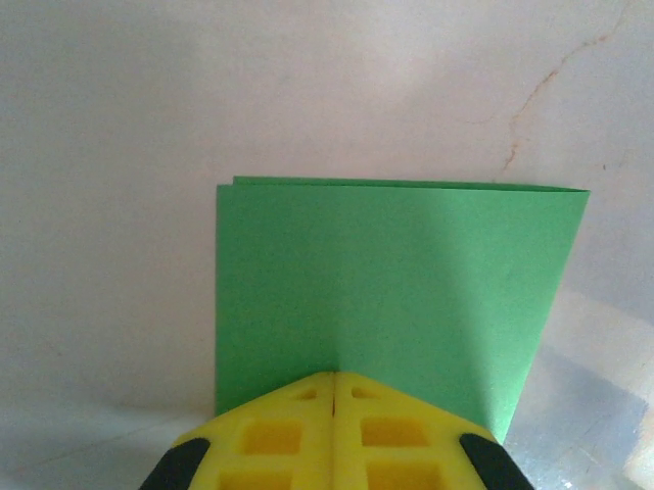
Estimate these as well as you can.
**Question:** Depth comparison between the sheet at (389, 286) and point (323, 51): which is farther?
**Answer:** sheet at (389, 286)

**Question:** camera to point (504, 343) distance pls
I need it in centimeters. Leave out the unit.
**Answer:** 11.8

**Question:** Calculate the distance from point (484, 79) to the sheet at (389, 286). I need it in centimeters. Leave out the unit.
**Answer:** 4.9

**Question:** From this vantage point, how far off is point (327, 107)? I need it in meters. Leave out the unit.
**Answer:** 0.070

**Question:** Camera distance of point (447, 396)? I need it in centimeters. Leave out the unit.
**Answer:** 11.3

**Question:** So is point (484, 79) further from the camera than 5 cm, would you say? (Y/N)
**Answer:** Y

